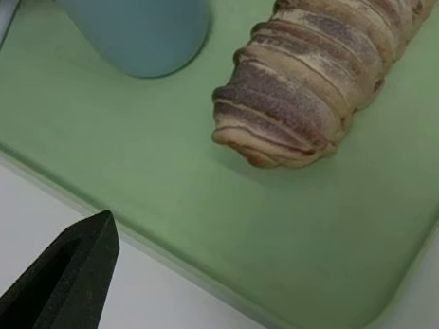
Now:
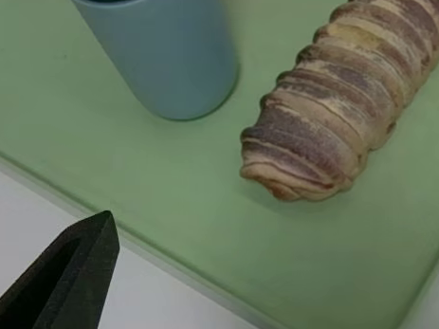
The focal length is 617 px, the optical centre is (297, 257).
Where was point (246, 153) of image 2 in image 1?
[219, 115]
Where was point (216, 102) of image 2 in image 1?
[186, 57]
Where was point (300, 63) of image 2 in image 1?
[277, 13]
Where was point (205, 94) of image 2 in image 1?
[173, 48]
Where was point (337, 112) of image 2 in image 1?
[317, 69]
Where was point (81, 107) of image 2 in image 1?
[39, 63]
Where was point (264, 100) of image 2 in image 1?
[237, 55]
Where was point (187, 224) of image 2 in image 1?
[156, 194]
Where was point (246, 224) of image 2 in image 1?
[220, 194]
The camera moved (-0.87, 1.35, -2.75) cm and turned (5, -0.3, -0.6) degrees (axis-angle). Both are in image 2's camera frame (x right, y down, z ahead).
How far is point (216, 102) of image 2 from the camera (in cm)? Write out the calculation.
In image 1: (186, 57)
Lens distortion: small
Without the rotation = (186, 57) rotated by (-5, 0.3, 0.6) degrees = (194, 114)
Shift in x = 194 - 216 = -22 px
Pixels from centre = 194 - 297 = -103 px
Depth = (focal length * move right - pixels from centre * move ahead) / shift = (617 * (-0.87) - (-103) * (-2.75)) / (-22) = (-536.79 - 283.25) / (-22) = -820.04 / (-22) = 37.3 cm
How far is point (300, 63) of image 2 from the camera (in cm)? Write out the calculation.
In image 1: (277, 13)
Lens distortion: small
Without the rotation = (277, 13) rotated by (-5, 0.3, 0.6) degrees = (283, 73)
Shift in x = 283 - 300 = -17 px
Pixels from centre = 283 - 297 = -14 px
Depth = (focal length * move right - pixels from centre * move ahead) / shift = (617 * (-0.87) - (-14) * (-2.75)) / (-17) = (-536.79 - 38.5) / (-17) = -575.29 / (-17) = 33.8 cm
